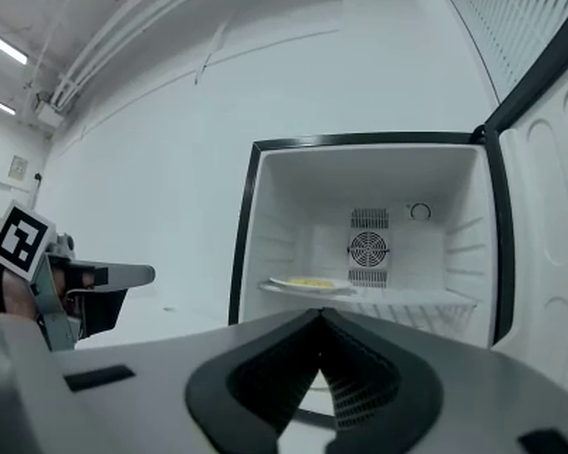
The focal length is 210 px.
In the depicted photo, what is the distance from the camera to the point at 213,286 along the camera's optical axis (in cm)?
82.8

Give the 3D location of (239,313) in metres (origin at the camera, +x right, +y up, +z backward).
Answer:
(-0.076, -0.141, -0.345)

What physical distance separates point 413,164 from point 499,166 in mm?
145

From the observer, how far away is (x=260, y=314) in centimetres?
38.4

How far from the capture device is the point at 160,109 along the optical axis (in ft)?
4.325

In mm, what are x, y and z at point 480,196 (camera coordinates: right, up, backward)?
(286, 39, -228)

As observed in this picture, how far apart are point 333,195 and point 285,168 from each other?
145mm

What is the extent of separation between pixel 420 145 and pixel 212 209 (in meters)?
0.809

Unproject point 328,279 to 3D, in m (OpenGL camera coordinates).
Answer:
(0.105, -0.128, -0.496)

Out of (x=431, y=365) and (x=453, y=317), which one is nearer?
(x=431, y=365)

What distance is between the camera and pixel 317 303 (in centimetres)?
48.7

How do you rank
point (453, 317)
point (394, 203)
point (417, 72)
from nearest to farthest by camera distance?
point (453, 317) → point (394, 203) → point (417, 72)

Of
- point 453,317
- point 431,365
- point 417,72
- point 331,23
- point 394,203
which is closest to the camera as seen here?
point 431,365

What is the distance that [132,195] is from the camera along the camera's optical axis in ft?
4.029

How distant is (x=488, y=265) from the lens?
20.6cm

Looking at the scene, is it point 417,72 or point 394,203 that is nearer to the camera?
point 394,203

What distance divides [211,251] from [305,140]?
2.168 feet

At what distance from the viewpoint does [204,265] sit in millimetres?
866

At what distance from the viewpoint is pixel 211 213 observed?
892 mm

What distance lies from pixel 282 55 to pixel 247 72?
214 mm

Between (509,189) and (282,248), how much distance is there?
40.5 cm

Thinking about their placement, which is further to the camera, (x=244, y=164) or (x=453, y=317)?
(x=244, y=164)

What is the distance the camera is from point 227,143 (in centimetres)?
92.8
